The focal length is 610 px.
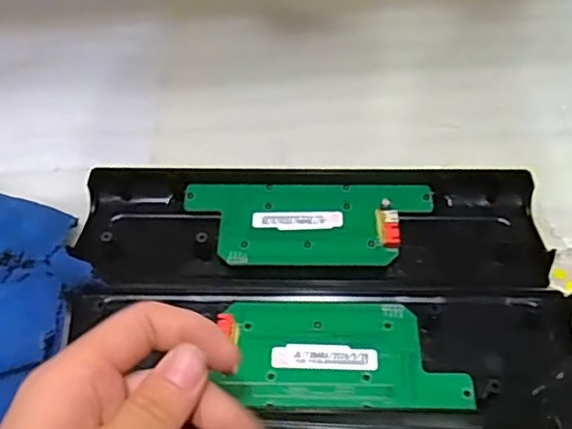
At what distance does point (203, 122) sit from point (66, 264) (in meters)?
0.136

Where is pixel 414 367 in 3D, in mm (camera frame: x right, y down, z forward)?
(60, 71, 283)

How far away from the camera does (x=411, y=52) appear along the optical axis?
44.9cm

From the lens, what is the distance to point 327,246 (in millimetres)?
327

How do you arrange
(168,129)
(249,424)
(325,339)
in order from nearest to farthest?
(249,424)
(325,339)
(168,129)

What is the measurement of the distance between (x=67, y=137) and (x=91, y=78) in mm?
56

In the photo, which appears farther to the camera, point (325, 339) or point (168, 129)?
point (168, 129)

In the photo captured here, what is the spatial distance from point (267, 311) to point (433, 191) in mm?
119

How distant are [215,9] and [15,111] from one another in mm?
170

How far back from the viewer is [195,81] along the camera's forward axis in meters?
0.425

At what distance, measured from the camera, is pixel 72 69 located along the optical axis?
0.433 metres

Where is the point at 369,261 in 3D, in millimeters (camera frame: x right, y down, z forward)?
(44, 25, 322)

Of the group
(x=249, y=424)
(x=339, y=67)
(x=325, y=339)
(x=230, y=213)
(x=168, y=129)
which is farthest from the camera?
(x=339, y=67)

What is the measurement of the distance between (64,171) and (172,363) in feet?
0.665

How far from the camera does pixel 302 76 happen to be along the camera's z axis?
0.436 m

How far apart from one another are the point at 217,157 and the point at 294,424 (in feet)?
0.575

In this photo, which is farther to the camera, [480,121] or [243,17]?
[243,17]

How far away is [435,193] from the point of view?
1.133 feet

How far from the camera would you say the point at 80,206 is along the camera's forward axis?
0.349 metres

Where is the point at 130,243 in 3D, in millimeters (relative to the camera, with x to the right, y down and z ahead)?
(-86, 16, 339)

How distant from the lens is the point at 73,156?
0.384 m

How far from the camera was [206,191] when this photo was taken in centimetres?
34.9

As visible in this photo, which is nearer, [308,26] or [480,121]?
[480,121]
